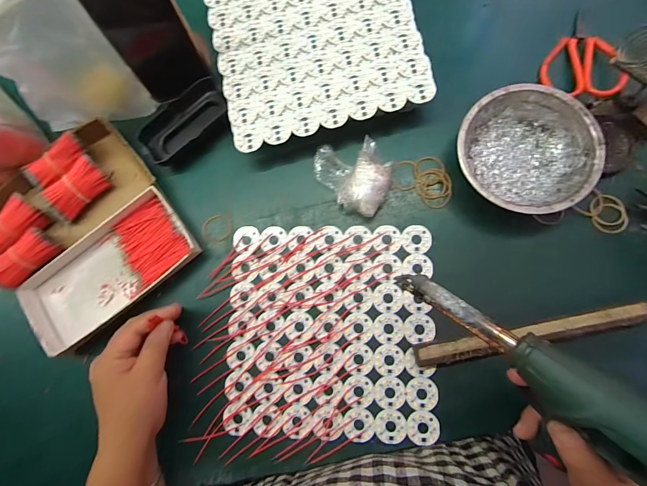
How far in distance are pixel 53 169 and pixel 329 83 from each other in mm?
319

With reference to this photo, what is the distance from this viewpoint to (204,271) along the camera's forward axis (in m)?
0.370

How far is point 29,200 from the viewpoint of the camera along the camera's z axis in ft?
1.192

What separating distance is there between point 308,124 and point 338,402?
284 mm

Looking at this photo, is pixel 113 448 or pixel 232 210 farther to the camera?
pixel 232 210

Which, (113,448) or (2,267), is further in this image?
(2,267)

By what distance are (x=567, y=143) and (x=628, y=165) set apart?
2.59 inches

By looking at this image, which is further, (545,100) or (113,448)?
(545,100)

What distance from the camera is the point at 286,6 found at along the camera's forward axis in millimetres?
365

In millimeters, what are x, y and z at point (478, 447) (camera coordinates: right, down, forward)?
(147, 193, 310)

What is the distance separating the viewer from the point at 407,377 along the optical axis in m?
0.325

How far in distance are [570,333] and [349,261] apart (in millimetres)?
216

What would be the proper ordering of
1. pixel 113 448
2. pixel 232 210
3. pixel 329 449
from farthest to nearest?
pixel 232 210, pixel 329 449, pixel 113 448

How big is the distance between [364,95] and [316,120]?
0.056 metres

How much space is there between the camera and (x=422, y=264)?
1.122 feet

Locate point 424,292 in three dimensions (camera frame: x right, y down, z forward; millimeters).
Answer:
(81, 40, 261)

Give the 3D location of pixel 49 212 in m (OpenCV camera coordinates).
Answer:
(-0.303, -0.034, 0.363)

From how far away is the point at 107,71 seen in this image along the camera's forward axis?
13.25 inches

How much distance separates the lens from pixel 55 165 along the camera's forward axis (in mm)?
365

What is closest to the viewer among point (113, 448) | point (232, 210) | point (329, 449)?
point (113, 448)

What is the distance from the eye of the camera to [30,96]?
1.112ft

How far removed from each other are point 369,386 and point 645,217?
319mm

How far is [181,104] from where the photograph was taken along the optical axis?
384mm
